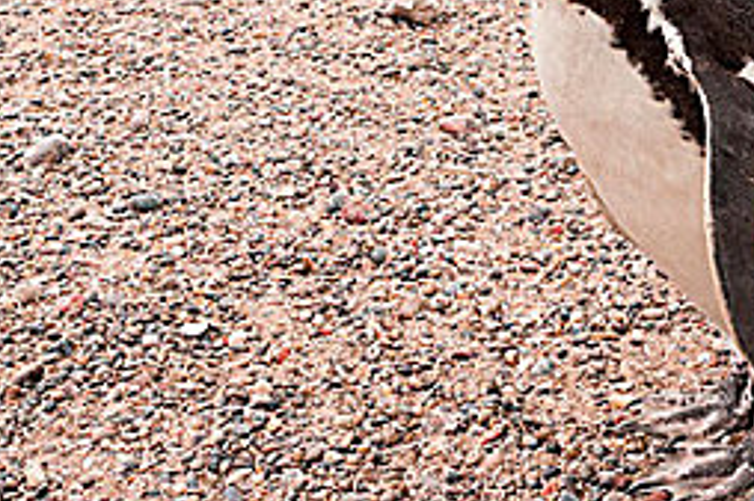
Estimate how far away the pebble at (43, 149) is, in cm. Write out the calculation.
Endpoints: (21, 163), (70, 141)
Physical size ≈ 13.7 cm
Size in the image = sqrt((70 - 21)^2 + (163 - 141)^2) = 54 px
Focal length ≈ 1410 px
Distance from the camera = focal length * physical size / size in the image = 1410 * 13.7 / 54 = 357.7 cm
